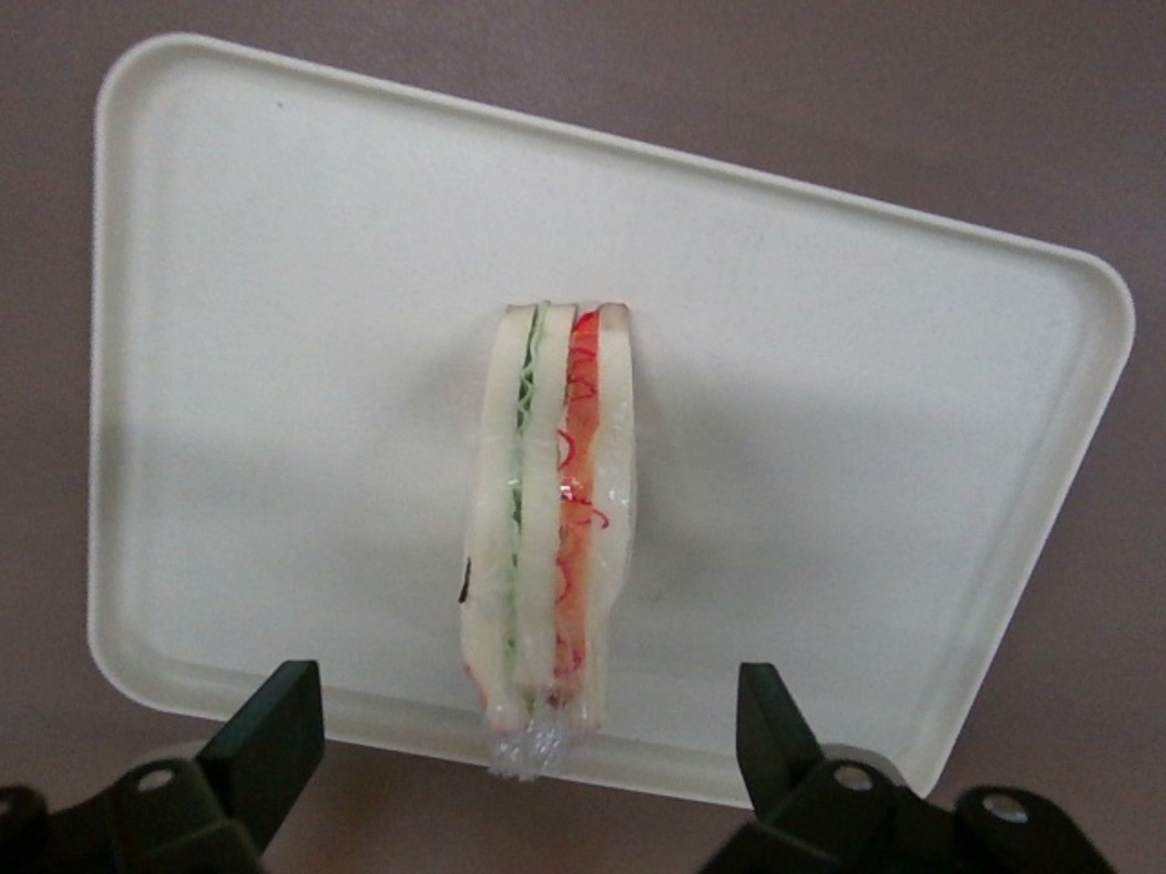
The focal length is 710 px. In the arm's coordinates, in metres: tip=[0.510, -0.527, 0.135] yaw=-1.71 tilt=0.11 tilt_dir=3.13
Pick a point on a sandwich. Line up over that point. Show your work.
Sandwich: at (549, 528)
Where the gripper would land: (544, 573)
Offset right in the image ~ 0.001 m
Offset up in the image ~ 0.011 m
Image right, in the arm's axes = (cos(yaw), sin(yaw)) = (cos(-1.71), sin(-1.71)) = (-0.139, -0.990)
Image up, in the arm's axes = (-sin(yaw), cos(yaw)) = (0.990, -0.139)
Move = offset right * image right + offset up * image up = 0.001 * (-0.139, -0.990) + 0.011 * (0.990, -0.139) = (0.011, -0.003) m
Goal = tip + move = (0.510, -0.527) + (0.011, -0.003) = (0.521, -0.530) m
Distance to move = sqrt(0.011**2 + (-0.003)**2) = 0.011 m
Lined up already (within 0.02 m)? 0.011 < 0.02, so yes
